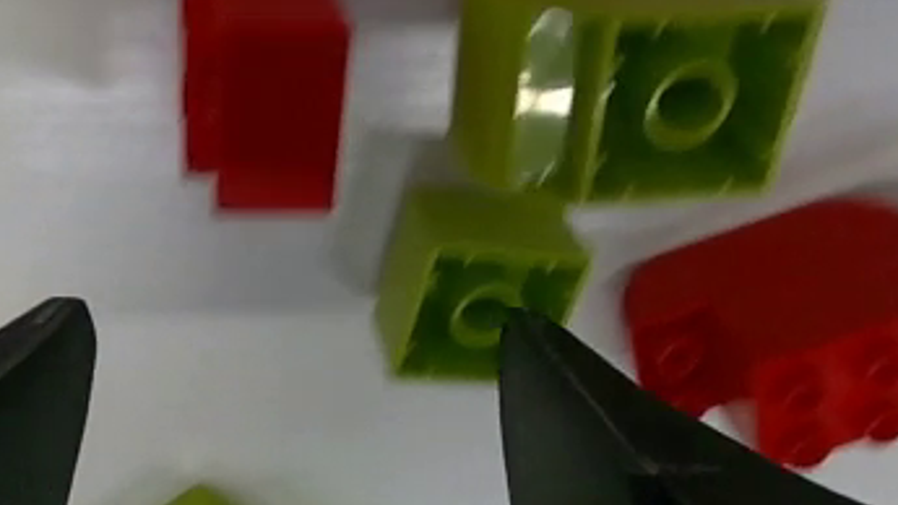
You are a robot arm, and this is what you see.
<question>To drag a cursor across this photo from the lime brick at 610,84 to the green brick at 469,256, which way would you move the mouse, left or right?</question>
<answer>Left</answer>
<question>Exchanging the green brick at 469,256 with the lime brick at 610,84, does the lime brick at 610,84 travel toward the image's right or left side?</question>
<answer>Left</answer>
<question>Ranking the objects by how close they appear to the image's bottom edge, closest first, does the lime brick at 610,84 rank above the green brick at 469,256?</question>
<answer>No</answer>
